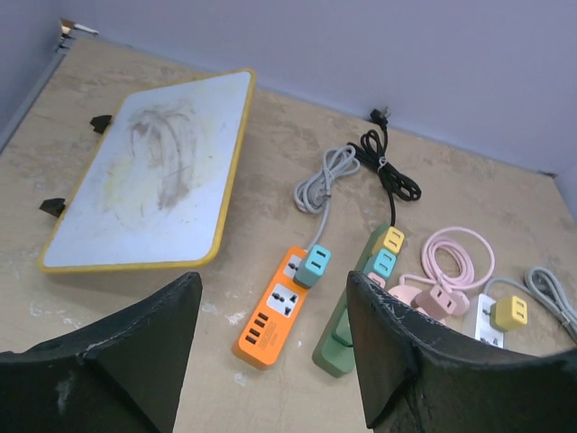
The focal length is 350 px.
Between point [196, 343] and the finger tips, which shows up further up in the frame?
The finger tips
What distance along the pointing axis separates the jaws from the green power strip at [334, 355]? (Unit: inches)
3.2 in
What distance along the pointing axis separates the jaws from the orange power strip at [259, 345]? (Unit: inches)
3.2 in
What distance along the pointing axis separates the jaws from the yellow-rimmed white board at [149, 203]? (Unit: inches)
7.4 in
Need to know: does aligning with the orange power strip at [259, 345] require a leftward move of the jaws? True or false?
True
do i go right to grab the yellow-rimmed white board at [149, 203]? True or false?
False
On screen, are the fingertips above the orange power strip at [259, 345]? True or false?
True
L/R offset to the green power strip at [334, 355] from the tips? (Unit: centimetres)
5.8 cm to the right
